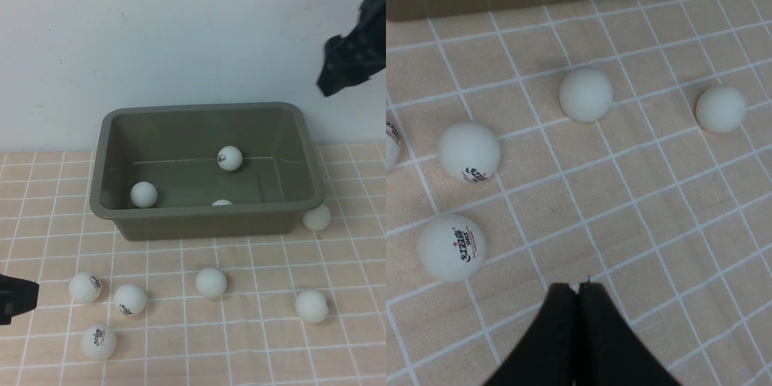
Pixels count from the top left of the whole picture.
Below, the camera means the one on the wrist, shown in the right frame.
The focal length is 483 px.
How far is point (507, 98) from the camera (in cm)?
36.1
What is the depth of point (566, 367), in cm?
8.0
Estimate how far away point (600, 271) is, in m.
0.351
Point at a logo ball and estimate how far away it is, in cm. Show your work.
Pixel: (450, 247)
Edges: (417, 248), (486, 248)
Span in the image = 486 - 417 = 69 px
Physical span ≈ 3.9 cm
Depth = focal length × physical span / span in the image = 483 × 3.9 / 69 = 27.3 cm
